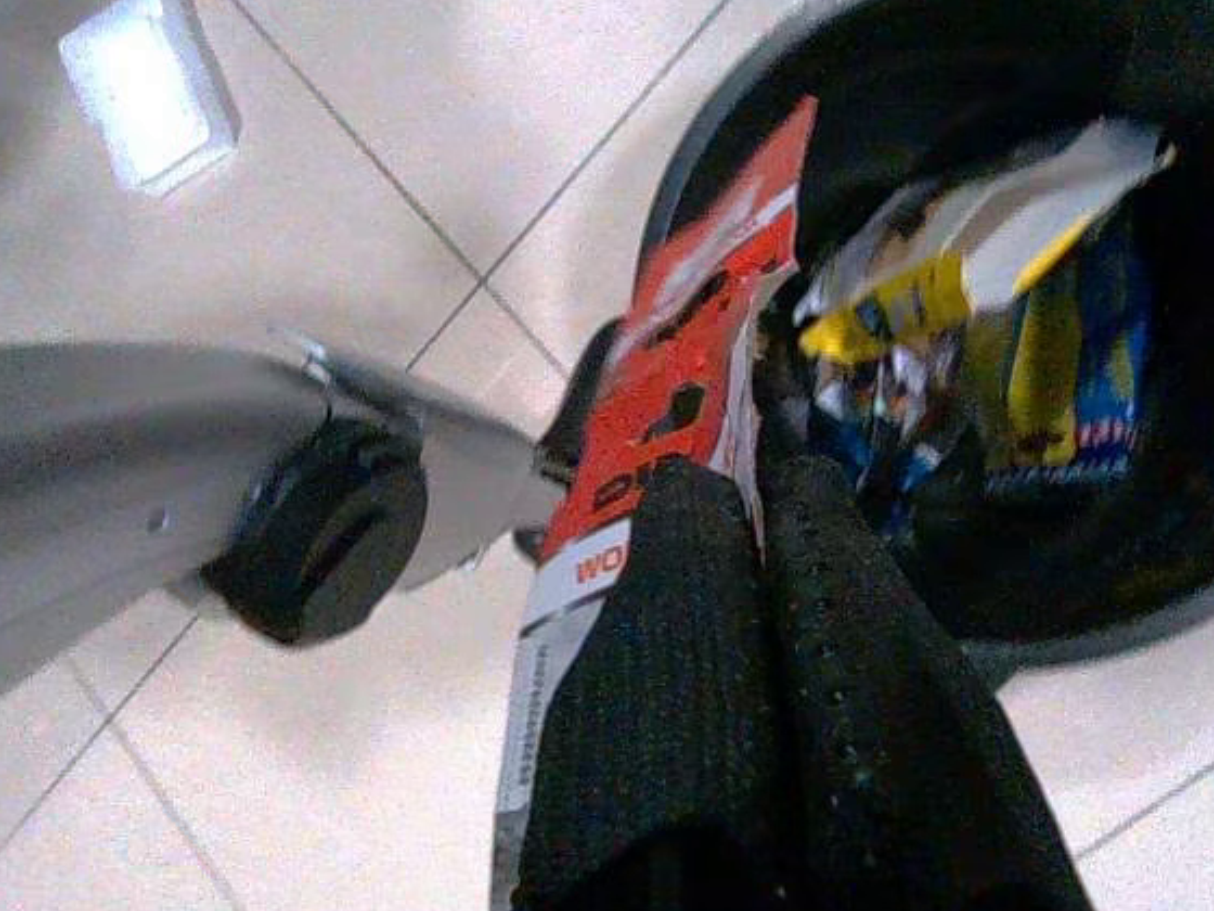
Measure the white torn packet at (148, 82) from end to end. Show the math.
Real size: about 15.3 cm
Endpoints: (111, 6), (192, 173)
Size in the image = sqrt((192 - 111)^2 + (173 - 6)^2) = 186 px
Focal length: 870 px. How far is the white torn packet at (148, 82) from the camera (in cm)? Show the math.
Depth = focal length * real size / size in the image = 870 * 15.3 / 186 = 71.6 cm
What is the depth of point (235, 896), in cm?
76.6
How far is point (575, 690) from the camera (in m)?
0.063
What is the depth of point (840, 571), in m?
0.071
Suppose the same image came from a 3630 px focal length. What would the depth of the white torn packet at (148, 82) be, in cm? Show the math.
Depth = focal length * real size / size in the image = 3630 * 15.3 / 186 = 298.6 cm
